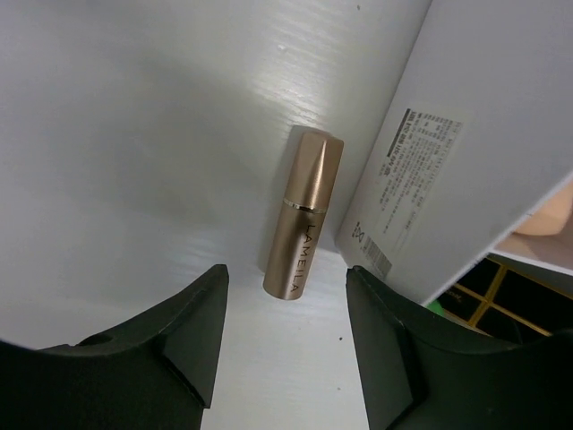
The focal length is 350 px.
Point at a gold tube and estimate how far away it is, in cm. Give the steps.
Pixel: (303, 214)
Edges: (280, 298), (323, 132)
Apparent size = sqrt((323 - 280)**2 + (298 - 132)**2) = 171 px
True size ~ 8.2 cm
Distance from the camera = focal length * true size / apparent size = 350 * 8.2 / 171 = 16.8 cm
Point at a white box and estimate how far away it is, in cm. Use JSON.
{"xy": [448, 134], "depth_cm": 11.7}
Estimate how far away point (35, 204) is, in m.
0.150
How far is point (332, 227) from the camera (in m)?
0.182
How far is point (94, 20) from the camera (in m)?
0.130
